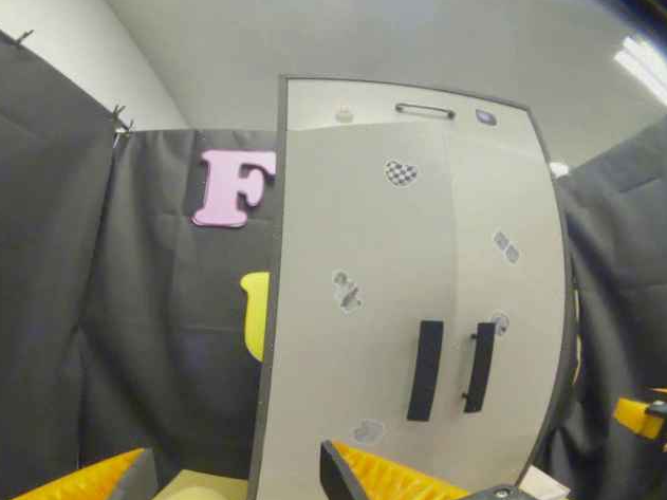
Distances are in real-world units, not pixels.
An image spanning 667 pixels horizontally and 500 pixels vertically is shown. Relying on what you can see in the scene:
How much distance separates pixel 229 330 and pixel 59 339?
55.8 cm

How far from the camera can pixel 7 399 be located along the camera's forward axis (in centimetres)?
48.9

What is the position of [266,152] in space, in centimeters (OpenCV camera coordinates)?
(-22.8, -41.3, 119.6)

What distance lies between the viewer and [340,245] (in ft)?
1.695

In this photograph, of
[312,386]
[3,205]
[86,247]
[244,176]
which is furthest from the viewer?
[244,176]

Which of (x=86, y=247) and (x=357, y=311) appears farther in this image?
(x=86, y=247)

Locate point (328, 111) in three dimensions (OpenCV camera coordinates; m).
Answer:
(0.007, -0.301, 0.607)

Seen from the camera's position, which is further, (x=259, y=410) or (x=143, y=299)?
(x=143, y=299)

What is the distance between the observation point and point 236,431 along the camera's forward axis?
90.0cm

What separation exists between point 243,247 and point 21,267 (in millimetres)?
705

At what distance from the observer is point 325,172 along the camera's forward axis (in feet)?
1.808

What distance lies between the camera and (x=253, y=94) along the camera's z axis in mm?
2592

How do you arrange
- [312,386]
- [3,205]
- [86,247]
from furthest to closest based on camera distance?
[86,247] → [3,205] → [312,386]

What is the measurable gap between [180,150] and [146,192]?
23.7 cm

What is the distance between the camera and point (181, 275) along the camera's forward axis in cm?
100.4

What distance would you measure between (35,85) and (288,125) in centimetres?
92.7

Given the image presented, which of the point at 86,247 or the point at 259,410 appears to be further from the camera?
the point at 86,247

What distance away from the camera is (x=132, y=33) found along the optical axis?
1.682m

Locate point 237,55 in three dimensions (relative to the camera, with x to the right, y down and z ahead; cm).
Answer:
(-58.2, -170.3, 211.4)

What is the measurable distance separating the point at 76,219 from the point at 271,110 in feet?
7.798

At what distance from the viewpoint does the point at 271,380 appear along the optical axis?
48.3 centimetres

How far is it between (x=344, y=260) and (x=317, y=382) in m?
0.211

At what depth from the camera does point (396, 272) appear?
495 millimetres
